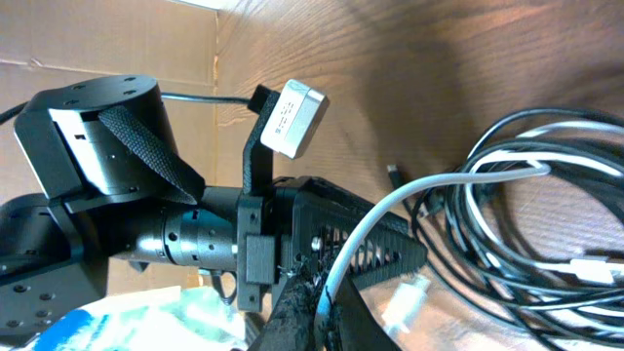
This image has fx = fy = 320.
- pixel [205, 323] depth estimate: 38.3 inches
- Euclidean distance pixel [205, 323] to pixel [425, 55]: 39.4 inches
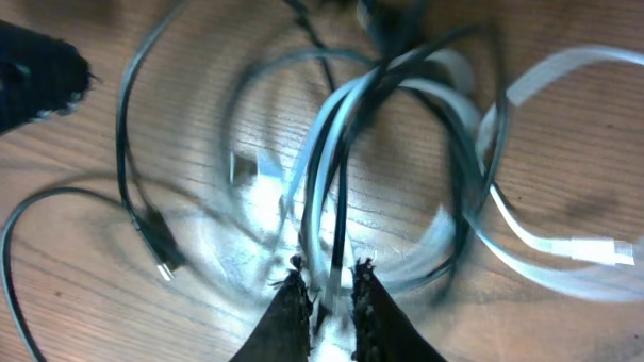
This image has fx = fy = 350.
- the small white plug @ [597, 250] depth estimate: 7.4 inches
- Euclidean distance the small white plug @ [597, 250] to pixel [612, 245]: 0.3 inches
